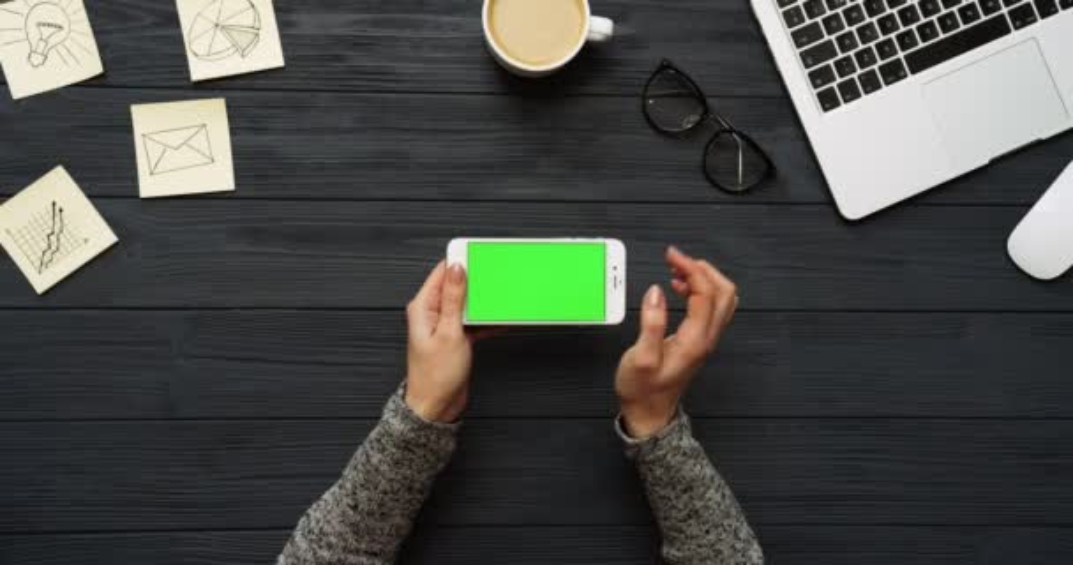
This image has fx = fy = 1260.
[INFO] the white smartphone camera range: 94.0 centimeters
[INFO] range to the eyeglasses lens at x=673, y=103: 99.9 centimeters
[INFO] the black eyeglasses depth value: 99.8 centimeters
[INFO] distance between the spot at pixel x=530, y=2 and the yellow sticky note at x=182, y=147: 29.3 centimeters
